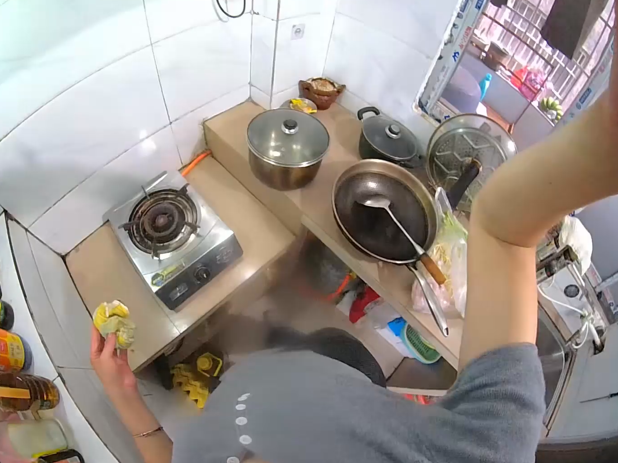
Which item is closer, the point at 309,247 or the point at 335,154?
the point at 335,154

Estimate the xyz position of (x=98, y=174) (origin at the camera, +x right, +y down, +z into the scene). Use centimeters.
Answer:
(-67.8, -17.8, 69.8)

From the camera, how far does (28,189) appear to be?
1.523 ft

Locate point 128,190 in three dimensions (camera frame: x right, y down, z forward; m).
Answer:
(-0.622, -0.136, 0.810)

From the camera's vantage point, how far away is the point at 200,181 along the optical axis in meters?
0.939

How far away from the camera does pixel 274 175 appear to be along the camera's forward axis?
0.757 meters

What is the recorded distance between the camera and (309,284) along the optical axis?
4.134ft

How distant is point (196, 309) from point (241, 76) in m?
0.783

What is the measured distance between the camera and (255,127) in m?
0.785

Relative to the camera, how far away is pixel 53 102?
1.264ft

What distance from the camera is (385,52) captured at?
29.21 inches

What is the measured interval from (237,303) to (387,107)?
96.9 cm

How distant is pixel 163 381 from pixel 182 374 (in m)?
0.211

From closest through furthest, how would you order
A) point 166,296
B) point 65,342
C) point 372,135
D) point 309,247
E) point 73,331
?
point 65,342
point 73,331
point 166,296
point 372,135
point 309,247

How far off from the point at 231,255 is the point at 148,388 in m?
0.523

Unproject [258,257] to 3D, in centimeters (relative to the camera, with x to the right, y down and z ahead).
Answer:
(-15.5, 8.0, 84.8)

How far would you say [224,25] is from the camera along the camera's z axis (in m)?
0.618

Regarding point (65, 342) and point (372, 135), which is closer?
point (65, 342)

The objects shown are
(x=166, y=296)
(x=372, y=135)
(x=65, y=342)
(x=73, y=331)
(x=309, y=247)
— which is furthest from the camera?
(x=309, y=247)

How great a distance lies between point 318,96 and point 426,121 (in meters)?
0.404

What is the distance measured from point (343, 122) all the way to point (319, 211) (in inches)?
14.98

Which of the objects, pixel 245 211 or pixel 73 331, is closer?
pixel 73 331

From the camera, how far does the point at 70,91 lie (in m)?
0.408
